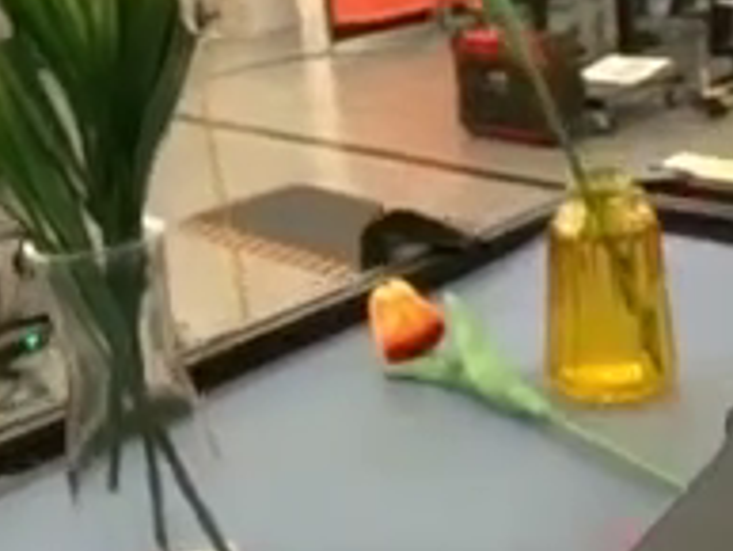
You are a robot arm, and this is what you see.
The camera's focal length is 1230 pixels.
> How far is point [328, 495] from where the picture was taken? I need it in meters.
around 0.560 meters
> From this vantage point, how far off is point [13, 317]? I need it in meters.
around 3.287 meters
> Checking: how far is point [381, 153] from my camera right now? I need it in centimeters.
around 437.6 centimeters
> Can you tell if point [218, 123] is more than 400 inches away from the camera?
no
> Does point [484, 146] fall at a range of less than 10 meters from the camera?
yes
